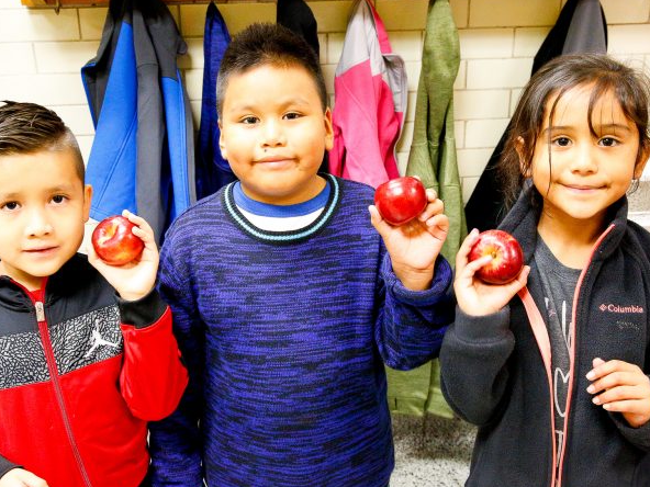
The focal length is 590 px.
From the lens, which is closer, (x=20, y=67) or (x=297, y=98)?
(x=297, y=98)

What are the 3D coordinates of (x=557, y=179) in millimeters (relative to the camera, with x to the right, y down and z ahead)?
(409, -113, 1051)

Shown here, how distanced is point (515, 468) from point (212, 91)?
5.11 ft

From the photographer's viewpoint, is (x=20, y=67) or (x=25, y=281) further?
(x=20, y=67)

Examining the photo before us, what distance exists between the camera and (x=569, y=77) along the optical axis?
42.1 inches

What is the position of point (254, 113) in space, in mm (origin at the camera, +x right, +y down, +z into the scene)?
(-130, -238, 1084)

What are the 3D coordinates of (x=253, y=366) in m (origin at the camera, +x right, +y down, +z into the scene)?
(-0.14, 0.24, 1.14)

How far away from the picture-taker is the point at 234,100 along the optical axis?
1.10 meters

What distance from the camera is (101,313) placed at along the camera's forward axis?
1152mm

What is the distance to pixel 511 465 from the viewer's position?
1.11m

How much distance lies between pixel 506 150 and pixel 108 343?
910mm

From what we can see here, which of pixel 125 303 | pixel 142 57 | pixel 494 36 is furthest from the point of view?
pixel 494 36

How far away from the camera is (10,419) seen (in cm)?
109

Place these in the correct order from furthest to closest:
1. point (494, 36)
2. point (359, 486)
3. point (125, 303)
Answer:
1. point (494, 36)
2. point (359, 486)
3. point (125, 303)

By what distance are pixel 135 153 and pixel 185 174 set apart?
0.64 ft

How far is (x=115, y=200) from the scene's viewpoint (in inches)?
79.8

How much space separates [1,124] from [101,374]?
1.64 feet

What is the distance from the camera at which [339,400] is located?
116cm

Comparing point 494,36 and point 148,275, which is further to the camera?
point 494,36

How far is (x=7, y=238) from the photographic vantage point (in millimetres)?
1061

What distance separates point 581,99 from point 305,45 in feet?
1.73

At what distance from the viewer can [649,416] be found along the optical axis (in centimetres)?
99

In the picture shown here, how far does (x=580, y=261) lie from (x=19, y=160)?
1046 millimetres
